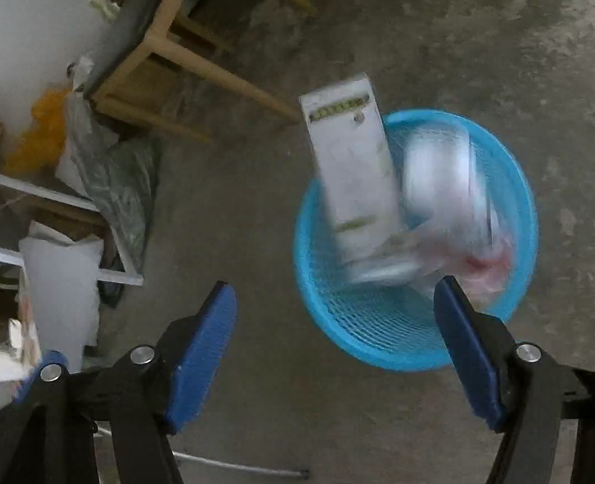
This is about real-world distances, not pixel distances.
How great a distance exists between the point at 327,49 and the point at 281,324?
1.991 ft

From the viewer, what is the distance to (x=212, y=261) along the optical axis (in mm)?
864

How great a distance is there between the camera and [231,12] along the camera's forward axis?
3.480 ft

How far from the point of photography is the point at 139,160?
3.812ft

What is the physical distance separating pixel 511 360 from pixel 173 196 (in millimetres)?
1117

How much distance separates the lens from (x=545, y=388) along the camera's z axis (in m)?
0.056

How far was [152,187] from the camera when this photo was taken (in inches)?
46.40

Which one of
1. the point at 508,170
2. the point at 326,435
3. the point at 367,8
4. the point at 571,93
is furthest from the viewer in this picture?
the point at 367,8

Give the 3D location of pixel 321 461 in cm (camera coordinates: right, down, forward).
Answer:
(3.3, 42.1, 56.2)

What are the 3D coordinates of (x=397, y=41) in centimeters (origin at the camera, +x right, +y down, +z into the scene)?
(19.1, -38.8, 57.0)

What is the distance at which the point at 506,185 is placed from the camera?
252mm

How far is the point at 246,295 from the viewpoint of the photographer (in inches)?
29.82

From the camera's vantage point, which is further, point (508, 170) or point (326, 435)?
point (326, 435)

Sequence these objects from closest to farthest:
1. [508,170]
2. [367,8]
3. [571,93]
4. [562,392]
1. [562,392]
2. [508,170]
3. [571,93]
4. [367,8]

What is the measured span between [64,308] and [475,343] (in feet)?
2.682

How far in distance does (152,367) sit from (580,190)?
1.626 ft

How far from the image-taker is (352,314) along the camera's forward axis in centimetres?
36.8

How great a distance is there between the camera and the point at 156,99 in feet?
4.219

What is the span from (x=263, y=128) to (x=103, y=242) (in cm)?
117.3

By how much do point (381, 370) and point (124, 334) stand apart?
1.117 metres

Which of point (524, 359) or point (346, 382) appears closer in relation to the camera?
point (524, 359)

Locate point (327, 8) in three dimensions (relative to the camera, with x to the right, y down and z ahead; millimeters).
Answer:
(63, -578, 719)

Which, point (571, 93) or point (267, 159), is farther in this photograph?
point (267, 159)
